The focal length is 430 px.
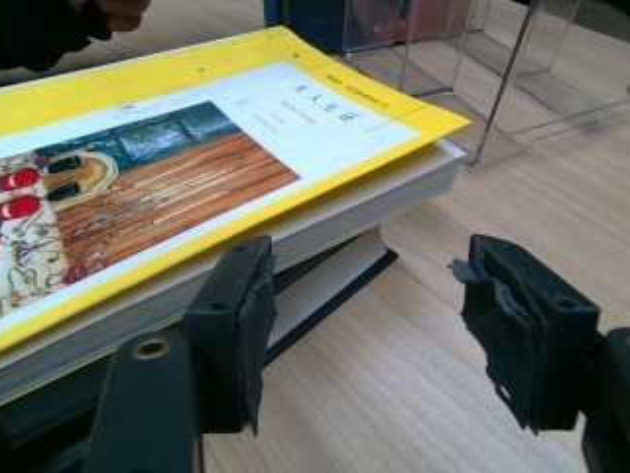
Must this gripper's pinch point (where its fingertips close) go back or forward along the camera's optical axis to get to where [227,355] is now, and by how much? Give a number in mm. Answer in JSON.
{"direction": "back", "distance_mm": 41}

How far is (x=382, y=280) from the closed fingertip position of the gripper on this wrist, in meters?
0.081

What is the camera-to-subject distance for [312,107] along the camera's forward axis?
17.7cm

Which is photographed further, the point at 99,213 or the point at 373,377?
the point at 373,377

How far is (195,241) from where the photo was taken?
4.77 inches

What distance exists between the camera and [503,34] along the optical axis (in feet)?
1.240

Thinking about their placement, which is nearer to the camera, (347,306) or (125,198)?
(125,198)

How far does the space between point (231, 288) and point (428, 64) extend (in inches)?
10.06

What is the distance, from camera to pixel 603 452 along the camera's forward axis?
62mm

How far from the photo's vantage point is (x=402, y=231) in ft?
0.690

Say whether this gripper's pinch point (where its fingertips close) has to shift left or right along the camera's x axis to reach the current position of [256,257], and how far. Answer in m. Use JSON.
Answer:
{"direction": "left", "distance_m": 0.026}

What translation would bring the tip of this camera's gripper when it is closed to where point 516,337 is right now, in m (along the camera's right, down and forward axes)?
(0.023, 0.012, -0.034)

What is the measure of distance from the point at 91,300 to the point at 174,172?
0.057 metres

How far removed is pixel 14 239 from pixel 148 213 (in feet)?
0.128

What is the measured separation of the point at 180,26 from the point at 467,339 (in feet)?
1.147

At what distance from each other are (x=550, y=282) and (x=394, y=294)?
11.0cm

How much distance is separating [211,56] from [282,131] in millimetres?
81

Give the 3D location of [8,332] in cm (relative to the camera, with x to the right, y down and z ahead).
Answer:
(-7.2, 2.2, 10.3)

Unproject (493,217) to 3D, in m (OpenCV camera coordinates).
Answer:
(0.093, -0.010, 0.218)

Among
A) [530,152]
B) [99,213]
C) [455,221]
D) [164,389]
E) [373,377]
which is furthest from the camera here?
[530,152]

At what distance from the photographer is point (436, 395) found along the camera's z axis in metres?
0.154

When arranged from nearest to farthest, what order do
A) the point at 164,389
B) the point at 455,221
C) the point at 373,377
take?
1. the point at 164,389
2. the point at 373,377
3. the point at 455,221

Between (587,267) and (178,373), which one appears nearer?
(178,373)

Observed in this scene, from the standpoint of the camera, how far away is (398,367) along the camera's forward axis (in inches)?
6.37

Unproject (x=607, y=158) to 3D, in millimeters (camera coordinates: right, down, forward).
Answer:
(181, -48, 255)

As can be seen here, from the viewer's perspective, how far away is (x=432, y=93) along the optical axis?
0.299 meters

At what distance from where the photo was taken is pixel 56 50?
10.38 inches
